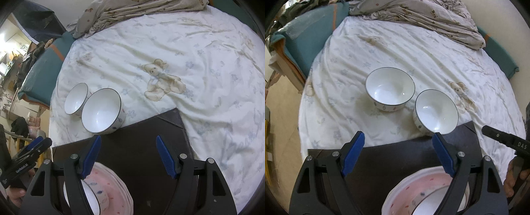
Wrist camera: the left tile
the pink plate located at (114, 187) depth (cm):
17
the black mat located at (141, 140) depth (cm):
21
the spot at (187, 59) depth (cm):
21
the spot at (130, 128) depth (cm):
23
